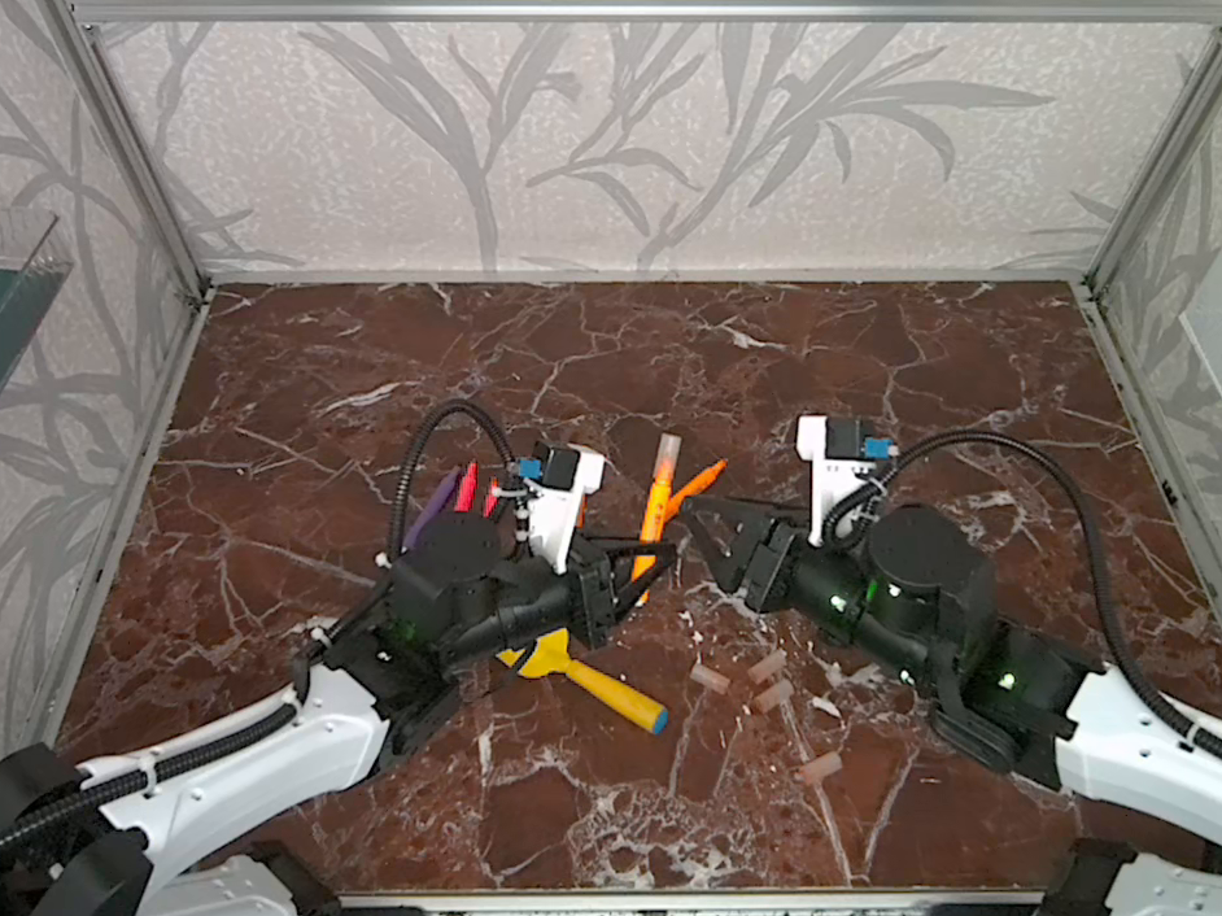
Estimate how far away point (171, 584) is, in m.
0.967
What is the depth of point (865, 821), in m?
0.821
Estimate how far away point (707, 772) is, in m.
0.848
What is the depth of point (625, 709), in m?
0.862
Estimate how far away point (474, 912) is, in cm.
78.9
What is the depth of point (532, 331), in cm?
118.5
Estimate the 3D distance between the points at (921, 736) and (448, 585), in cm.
50.8
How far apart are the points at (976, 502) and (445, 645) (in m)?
0.645
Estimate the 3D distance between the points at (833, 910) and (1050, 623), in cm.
35.2
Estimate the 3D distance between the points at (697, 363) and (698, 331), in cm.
4.9
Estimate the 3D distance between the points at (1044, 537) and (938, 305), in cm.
33.8
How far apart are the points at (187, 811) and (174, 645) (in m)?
0.502
